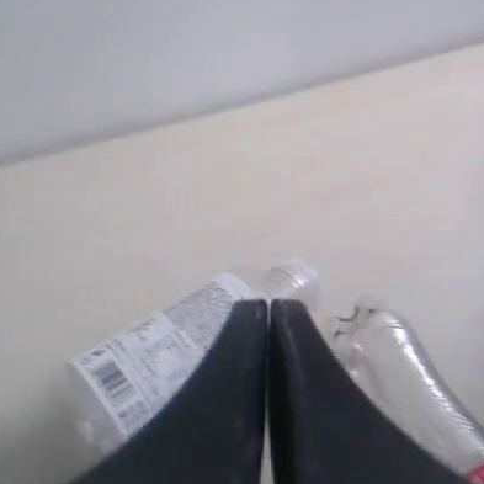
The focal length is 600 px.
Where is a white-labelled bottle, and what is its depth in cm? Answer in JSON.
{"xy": [154, 352], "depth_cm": 33.5}
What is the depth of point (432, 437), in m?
0.337
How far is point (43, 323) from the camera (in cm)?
40.5
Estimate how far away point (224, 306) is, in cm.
36.6
